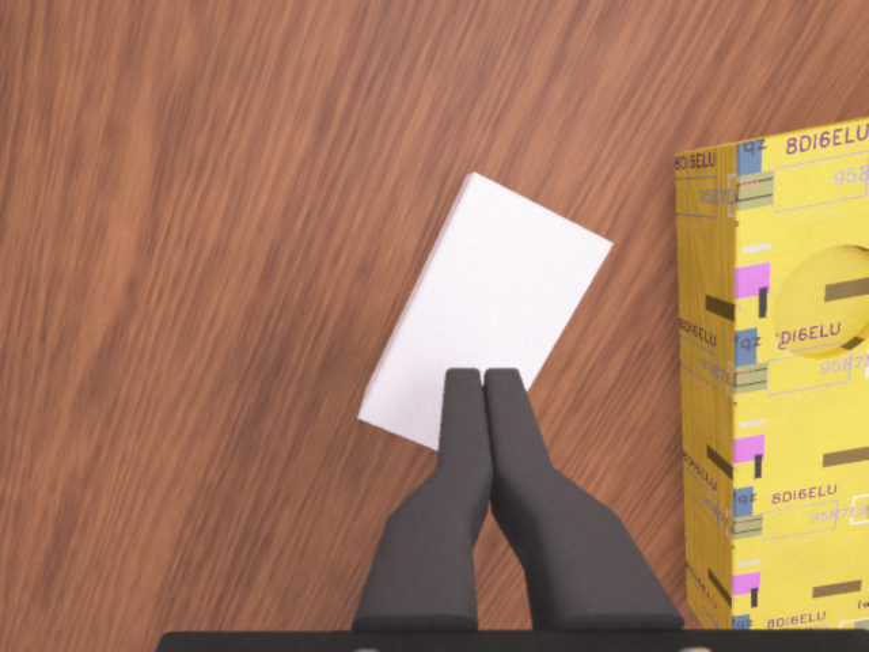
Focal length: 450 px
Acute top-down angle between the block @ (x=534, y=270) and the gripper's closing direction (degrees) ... 64
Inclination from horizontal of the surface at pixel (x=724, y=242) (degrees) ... 90
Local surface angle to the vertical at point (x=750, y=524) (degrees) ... 90
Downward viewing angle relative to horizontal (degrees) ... 73
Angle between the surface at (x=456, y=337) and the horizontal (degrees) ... 0
